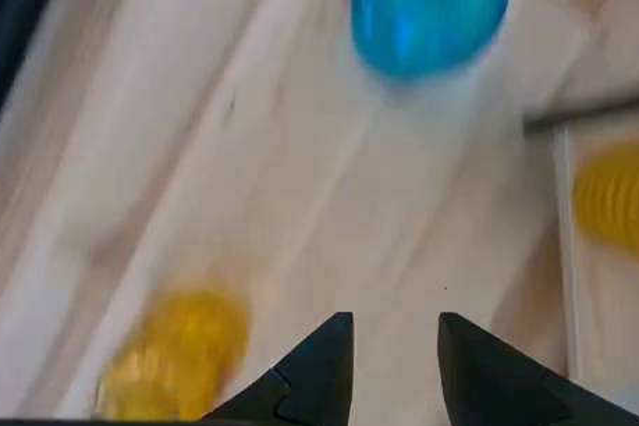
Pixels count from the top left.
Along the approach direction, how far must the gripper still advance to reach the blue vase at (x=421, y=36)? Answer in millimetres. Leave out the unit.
111

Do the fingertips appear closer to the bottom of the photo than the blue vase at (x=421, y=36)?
yes

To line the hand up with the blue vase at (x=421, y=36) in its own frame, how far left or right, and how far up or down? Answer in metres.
right: 0.015, then up: 0.077

